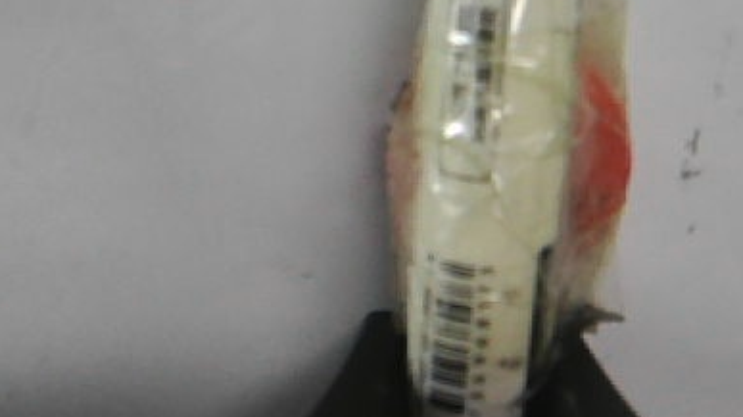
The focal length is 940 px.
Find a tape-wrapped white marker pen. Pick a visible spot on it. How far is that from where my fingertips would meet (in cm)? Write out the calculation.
Where the fingertips would meet: at (468, 384), depth ≈ 11.6 cm
Tape-wrapped white marker pen: at (498, 81), depth ≈ 8.7 cm
Forward = object depth − fingertip depth = 8.7 − 11.6 = -2.9 cm
Right of the fingertips ≈ 0.3 cm
Down from the fingertips ≈ -3.6 cm
Distance = √(forward² + right² + down²) = √((-2.9)² + 0.3² + (-3.6)²) = 4.6 cm
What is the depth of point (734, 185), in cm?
12.0
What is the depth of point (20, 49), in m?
0.108
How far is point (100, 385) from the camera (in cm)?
12.2
